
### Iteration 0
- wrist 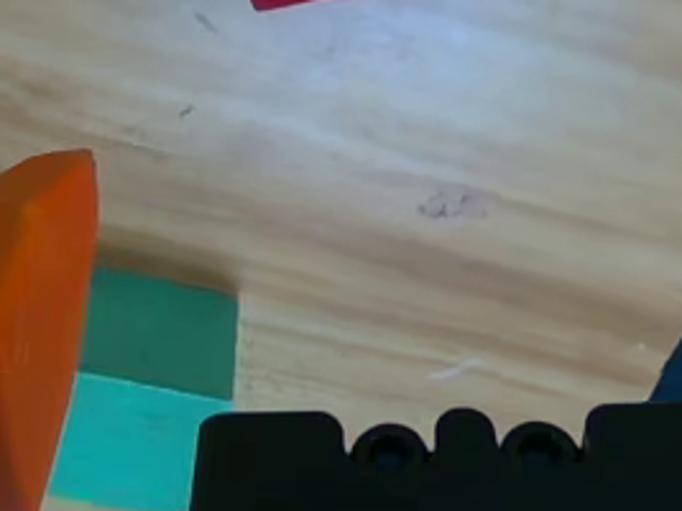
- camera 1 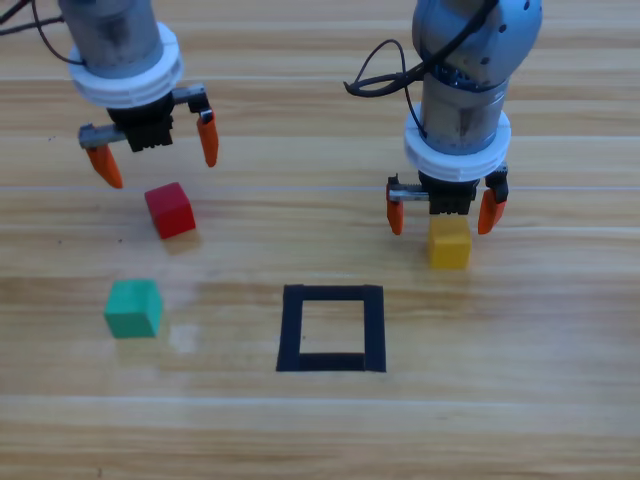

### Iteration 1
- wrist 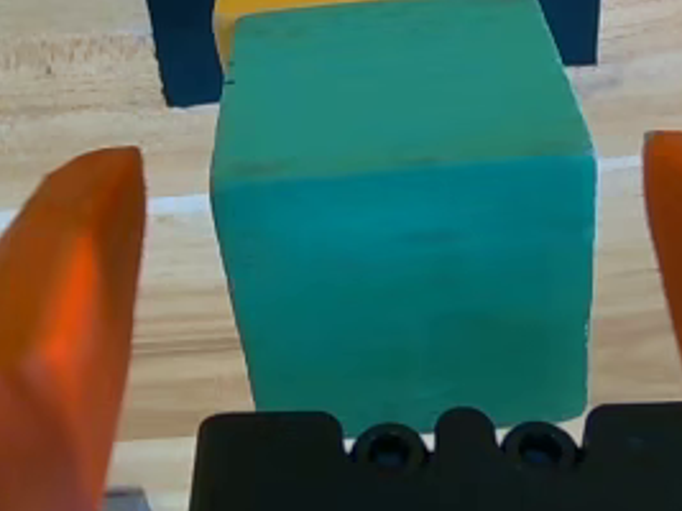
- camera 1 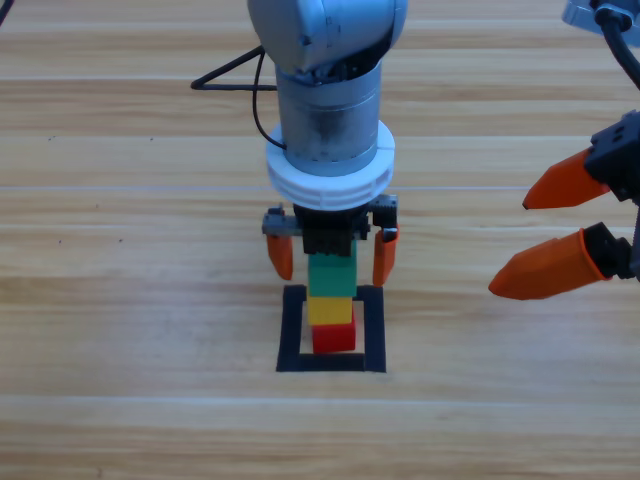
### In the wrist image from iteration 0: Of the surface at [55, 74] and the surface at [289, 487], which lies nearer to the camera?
the surface at [289, 487]

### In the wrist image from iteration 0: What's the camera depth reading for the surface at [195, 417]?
23.7 centimetres

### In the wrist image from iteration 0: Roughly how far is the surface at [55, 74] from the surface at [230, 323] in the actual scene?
7.6 centimetres

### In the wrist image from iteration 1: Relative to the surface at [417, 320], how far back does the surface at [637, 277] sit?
15.9 centimetres

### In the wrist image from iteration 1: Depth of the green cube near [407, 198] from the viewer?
10.8 centimetres

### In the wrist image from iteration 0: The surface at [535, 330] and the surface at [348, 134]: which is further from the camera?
the surface at [535, 330]

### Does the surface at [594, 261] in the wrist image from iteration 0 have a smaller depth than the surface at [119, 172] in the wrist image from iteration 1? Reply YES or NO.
NO

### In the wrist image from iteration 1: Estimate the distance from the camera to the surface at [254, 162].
10.9 centimetres

